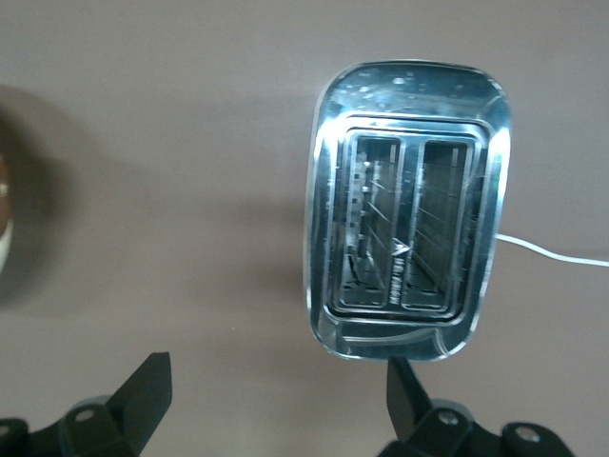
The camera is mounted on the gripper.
depth at the toaster seen at 408,239: 302 mm.
point 321,252 z distance from camera: 305 mm.
proximity winner point 99,250 vs point 387,126: Point 387,126.
point 87,61 depth (from camera): 447 mm.
nearer the camera, point 225,320 or point 280,82: Point 280,82.
